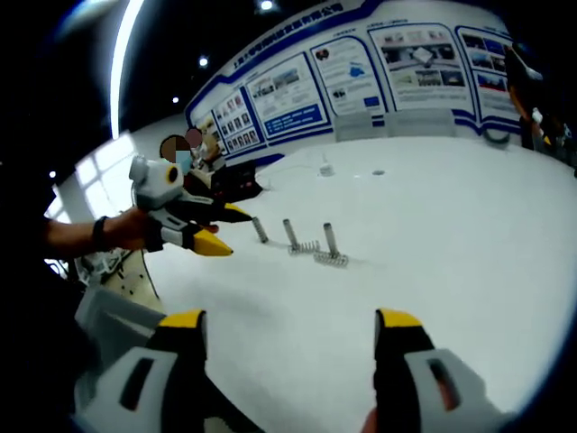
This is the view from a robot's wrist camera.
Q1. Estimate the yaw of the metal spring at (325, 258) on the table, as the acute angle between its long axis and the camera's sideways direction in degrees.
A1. ~39 deg

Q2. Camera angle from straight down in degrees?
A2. ~64 deg

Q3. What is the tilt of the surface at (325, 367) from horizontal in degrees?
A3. ~0 deg

